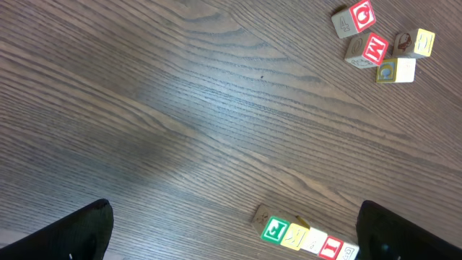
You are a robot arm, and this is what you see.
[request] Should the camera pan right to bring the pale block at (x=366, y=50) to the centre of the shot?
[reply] Yes.
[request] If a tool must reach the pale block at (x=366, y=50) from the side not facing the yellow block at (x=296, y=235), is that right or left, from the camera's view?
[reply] Right.
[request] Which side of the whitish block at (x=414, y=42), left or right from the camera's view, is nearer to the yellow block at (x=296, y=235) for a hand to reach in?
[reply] Left.
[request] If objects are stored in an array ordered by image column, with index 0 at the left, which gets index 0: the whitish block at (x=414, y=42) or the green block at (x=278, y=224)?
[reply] The green block.
